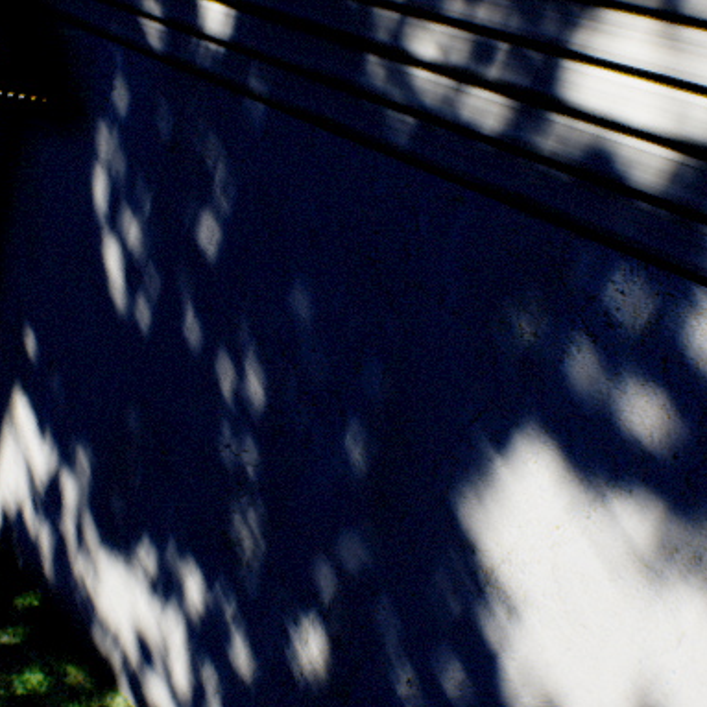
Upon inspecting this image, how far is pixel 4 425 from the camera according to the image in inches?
151

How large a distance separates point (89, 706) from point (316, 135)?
3481 mm

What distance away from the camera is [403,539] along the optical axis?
2.59 meters

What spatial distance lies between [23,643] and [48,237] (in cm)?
250

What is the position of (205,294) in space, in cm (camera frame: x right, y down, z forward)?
(-73, -30, 280)

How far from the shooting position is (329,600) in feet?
9.31

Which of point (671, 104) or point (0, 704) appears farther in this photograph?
point (0, 704)

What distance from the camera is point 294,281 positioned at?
256 cm

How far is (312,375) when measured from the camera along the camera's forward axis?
2.62 metres

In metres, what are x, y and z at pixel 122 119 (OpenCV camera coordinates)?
(-1.21, -1.22, 2.81)

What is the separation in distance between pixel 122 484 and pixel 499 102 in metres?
2.78

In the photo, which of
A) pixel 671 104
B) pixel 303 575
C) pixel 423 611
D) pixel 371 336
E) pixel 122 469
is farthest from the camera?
pixel 122 469

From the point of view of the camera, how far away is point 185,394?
9.83 ft

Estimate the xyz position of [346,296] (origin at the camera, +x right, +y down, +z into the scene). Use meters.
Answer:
(-0.04, -0.25, 2.46)

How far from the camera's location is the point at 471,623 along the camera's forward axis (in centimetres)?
253

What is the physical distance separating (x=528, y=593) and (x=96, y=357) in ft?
7.92

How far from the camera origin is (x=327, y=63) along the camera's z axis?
226cm

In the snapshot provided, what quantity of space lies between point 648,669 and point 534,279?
1.33 m

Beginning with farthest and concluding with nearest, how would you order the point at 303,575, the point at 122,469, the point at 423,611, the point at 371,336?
the point at 122,469 → the point at 303,575 → the point at 423,611 → the point at 371,336

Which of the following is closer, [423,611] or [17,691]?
[423,611]

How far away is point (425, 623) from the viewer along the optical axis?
2.63 m

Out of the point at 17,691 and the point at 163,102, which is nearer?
the point at 163,102

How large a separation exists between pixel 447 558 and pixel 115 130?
255cm
